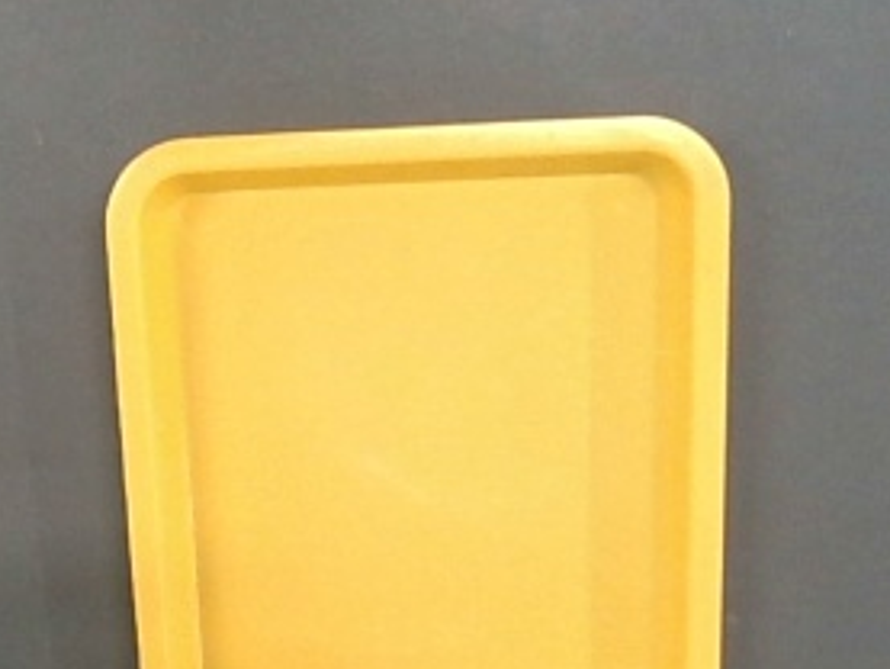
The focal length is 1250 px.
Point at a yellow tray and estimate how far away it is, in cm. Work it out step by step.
Pixel: (422, 493)
Opposite edges: (126, 502), (723, 479)
Span in the image = √((723 − 126)² + (502 − 479)²) = 597 px
True span ≈ 26.5 cm
Depth = focal length × true span / span in the image = 1250 × 26.5 / 597 = 55.5 cm
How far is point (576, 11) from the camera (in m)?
0.54
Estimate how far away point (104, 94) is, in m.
0.56
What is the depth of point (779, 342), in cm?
55.5
